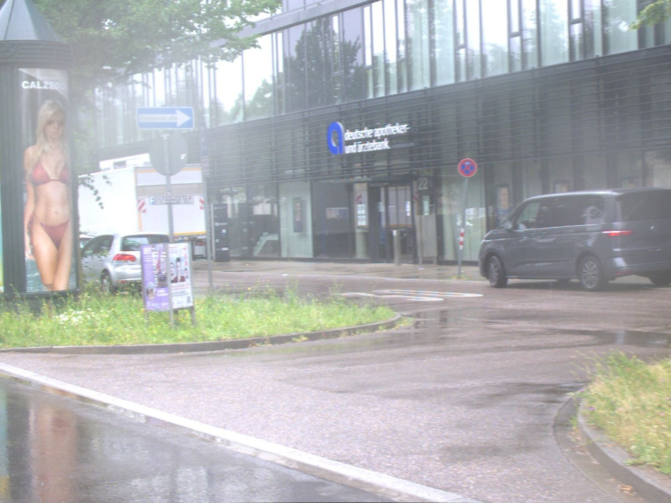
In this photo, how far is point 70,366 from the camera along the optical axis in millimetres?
15954

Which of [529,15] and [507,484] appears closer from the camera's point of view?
[507,484]

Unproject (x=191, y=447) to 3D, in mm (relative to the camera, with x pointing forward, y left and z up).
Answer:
(10289, 1030, -1395)

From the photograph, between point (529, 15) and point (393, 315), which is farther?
point (529, 15)

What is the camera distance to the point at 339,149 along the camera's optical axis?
4795cm

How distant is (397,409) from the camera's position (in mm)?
11846

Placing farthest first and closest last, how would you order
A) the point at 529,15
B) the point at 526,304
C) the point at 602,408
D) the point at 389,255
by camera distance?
the point at 389,255
the point at 529,15
the point at 526,304
the point at 602,408

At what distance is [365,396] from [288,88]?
7330mm

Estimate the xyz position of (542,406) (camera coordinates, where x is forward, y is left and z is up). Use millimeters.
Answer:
(11814, -1701, -1271)

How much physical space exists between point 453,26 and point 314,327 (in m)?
23.0

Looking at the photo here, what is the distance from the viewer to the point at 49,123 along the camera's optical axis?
22081mm

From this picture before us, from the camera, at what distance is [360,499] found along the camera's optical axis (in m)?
8.18

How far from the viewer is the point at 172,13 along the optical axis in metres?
25.0

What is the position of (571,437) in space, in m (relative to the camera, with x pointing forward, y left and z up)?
(10.14, -1.66, -1.30)

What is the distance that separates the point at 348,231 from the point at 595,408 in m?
41.0

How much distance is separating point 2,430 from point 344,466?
13.9m

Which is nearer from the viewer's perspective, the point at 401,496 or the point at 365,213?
the point at 401,496

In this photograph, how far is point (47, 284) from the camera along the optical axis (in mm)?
22119

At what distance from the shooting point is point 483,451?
31.6 feet

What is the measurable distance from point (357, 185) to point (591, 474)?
39390 millimetres

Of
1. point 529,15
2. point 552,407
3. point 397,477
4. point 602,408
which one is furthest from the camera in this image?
point 529,15

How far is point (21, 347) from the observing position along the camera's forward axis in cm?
1789

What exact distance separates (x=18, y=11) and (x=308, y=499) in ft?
61.8
